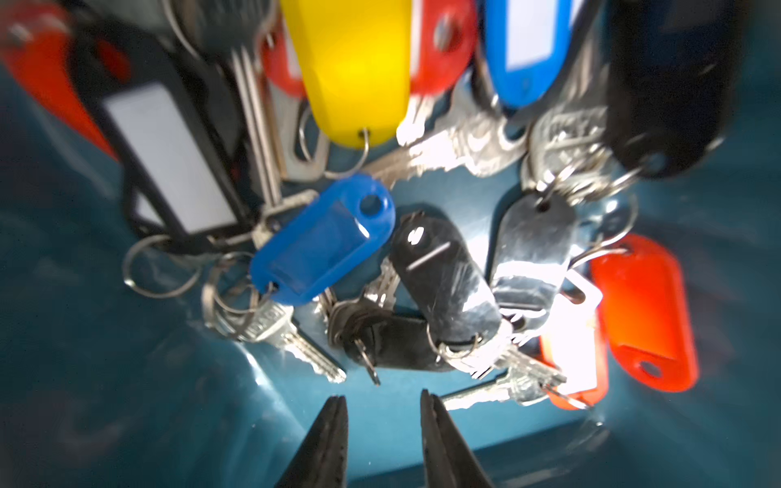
1. Placing cropped thumbnails of the black-tagged key at x=440, y=275 and the silver key at x=272, y=327 side by side in their original left-to-right order, which would be at the right end, the silver key at x=272, y=327 or the black-tagged key at x=440, y=275?
The black-tagged key.
2. After rotating the image 180 degrees, is the silver key at x=272, y=327 on the right or left of the black-tagged key at x=440, y=275?
Right.
3. If a function returns true when its first argument is nearer the camera, does `check(the yellow-tagged key at x=351, y=36, the silver key at x=272, y=327)` return true?
Yes.
4. Would the silver key at x=272, y=327 need a longer hook than the yellow-tagged key at x=351, y=36 to pull it in to the camera?
Yes.
